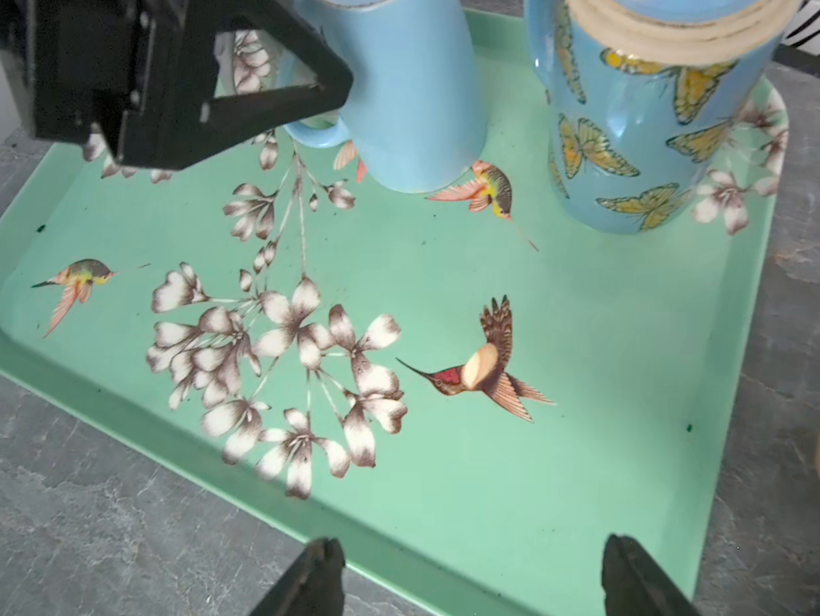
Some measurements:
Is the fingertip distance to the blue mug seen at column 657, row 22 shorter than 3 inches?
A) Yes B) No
B
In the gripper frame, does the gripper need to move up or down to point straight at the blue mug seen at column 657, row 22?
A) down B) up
B
